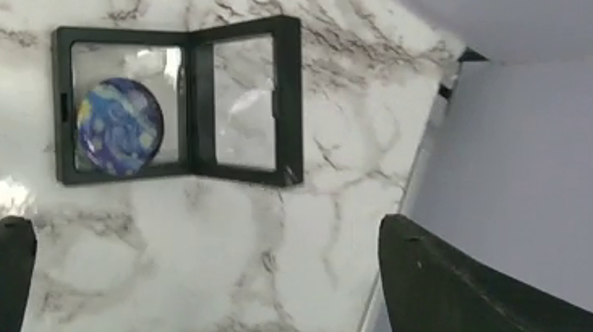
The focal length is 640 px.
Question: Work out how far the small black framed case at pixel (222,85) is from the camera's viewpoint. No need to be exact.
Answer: The camera sees the small black framed case at pixel (222,85) at a depth of 33 cm.

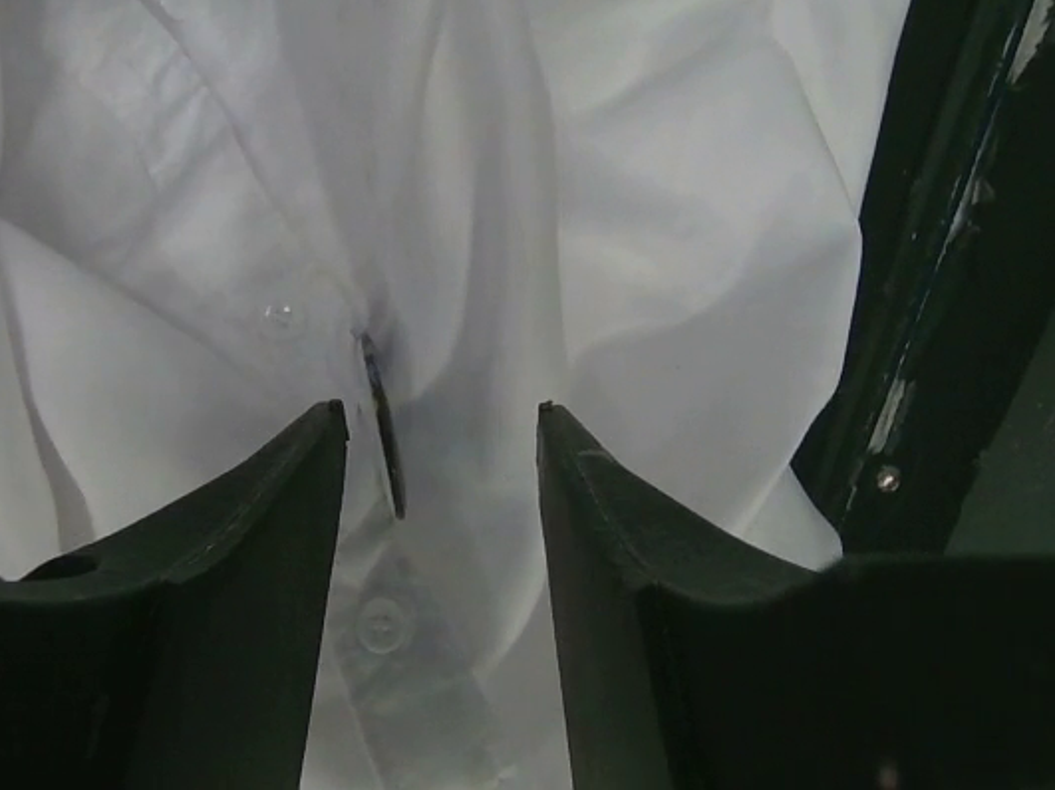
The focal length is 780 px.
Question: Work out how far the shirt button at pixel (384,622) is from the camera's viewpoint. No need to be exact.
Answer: The camera sees the shirt button at pixel (384,622) at a depth of 16 cm.

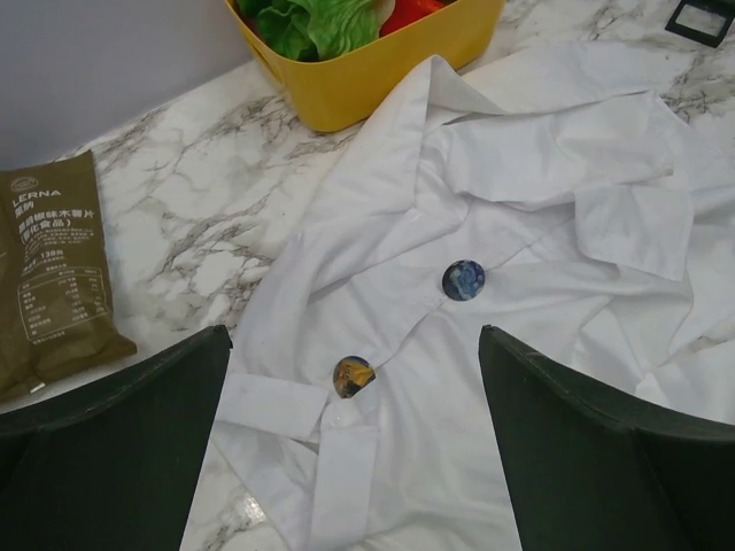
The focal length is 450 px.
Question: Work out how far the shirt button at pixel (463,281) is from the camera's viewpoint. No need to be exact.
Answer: The camera sees the shirt button at pixel (463,281) at a depth of 44 cm.

